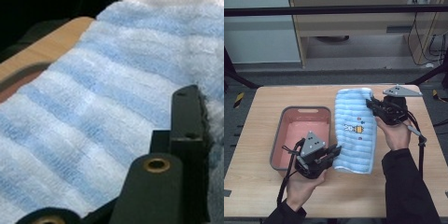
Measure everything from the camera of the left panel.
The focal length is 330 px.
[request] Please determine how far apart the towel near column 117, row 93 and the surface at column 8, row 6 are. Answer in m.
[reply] approx. 1.554 meters
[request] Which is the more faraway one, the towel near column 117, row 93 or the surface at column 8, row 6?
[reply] the surface at column 8, row 6
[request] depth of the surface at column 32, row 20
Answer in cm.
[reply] approx. 167.5 centimeters
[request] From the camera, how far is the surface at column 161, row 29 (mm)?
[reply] approx. 161 millimeters
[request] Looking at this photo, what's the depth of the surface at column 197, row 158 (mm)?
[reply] approx. 77 millimeters
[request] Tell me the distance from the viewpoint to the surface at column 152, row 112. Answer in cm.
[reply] approx. 12.7 centimeters
